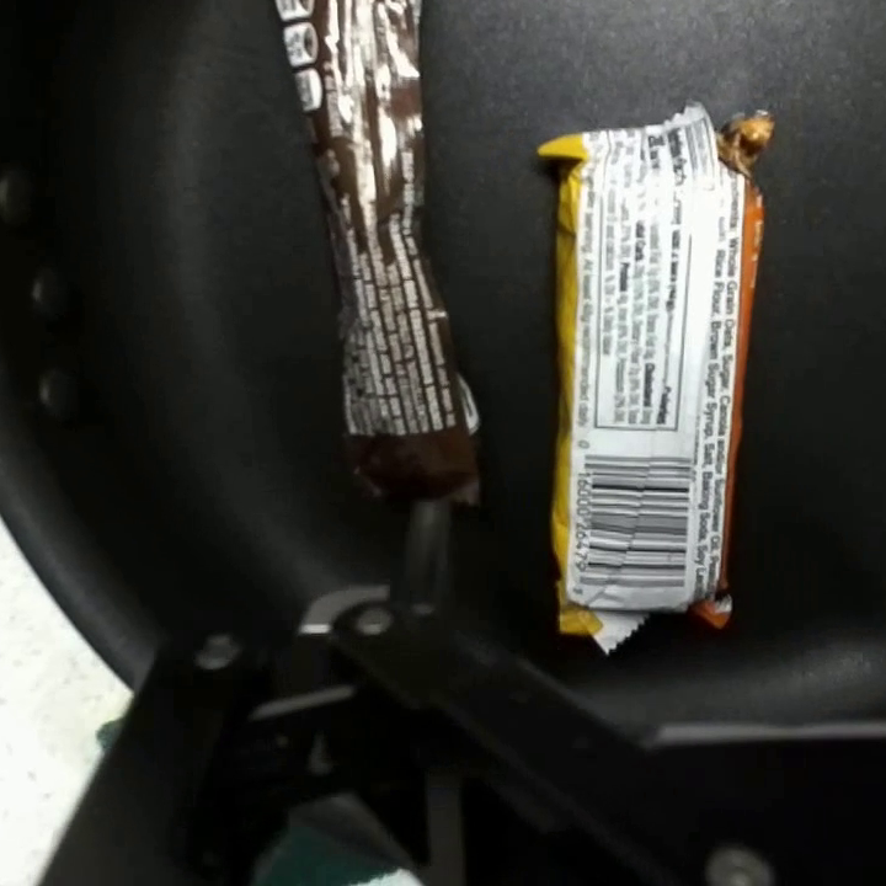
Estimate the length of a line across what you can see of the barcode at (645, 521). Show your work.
Physical size ≈ 2.2 cm
Endpoints: (589, 520), (686, 523)
Size in pixels = √((686 - 589)² + (523 - 520)²) = 97 px
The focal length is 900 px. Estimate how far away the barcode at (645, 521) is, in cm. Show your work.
Distance from the camera = focal length × physical size / size in pixels = 900 × 2.2 / 97 = 20.4 cm
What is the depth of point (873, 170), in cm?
20.4
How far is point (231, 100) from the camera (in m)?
0.20
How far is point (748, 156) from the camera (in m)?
0.19
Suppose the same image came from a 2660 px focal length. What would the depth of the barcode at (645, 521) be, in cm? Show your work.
Distance from the camera = focal length × physical size / size in pixels = 2660 × 2.2 / 97 = 60.3 cm
